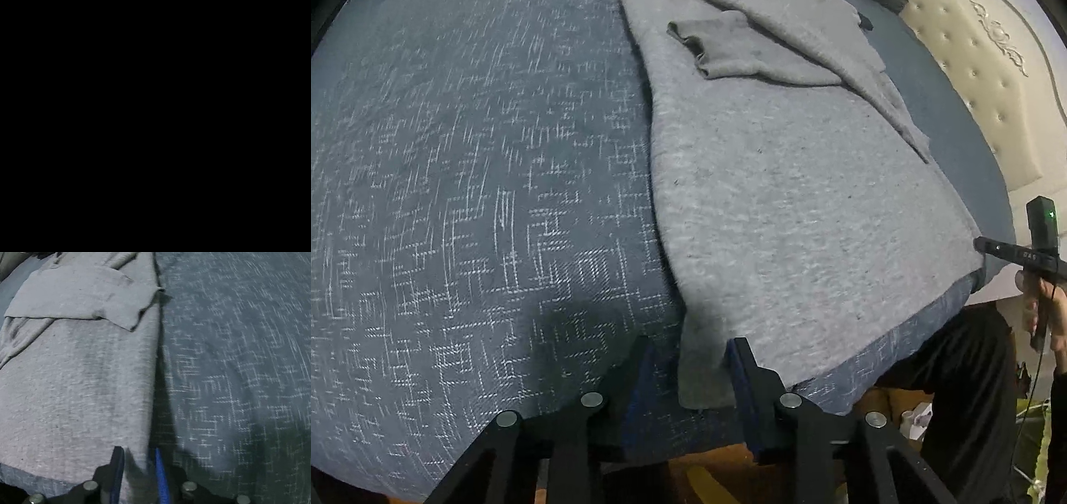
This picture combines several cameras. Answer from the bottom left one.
[request] Is pixel (x=275, y=391) or pixel (x=152, y=269) the nearer one?
Options: pixel (x=152, y=269) | pixel (x=275, y=391)
[reply] pixel (x=275, y=391)
[request] Tell me the distance between the camera and pixel (x=39, y=312).
Options: 184 mm | 293 mm
[reply] 293 mm
[request] how far between pixel (x=152, y=269) and pixel (x=174, y=308)
Options: 66 mm | 93 mm
[reply] 93 mm
[request] Between pixel (x=174, y=308) and pixel (x=47, y=351), what's closest to the camera?
Options: pixel (x=174, y=308) | pixel (x=47, y=351)
[reply] pixel (x=174, y=308)
[request] Can you tell how far pixel (x=228, y=381) is from the camera?
Options: 146 mm | 77 mm | 40 mm
[reply] 146 mm
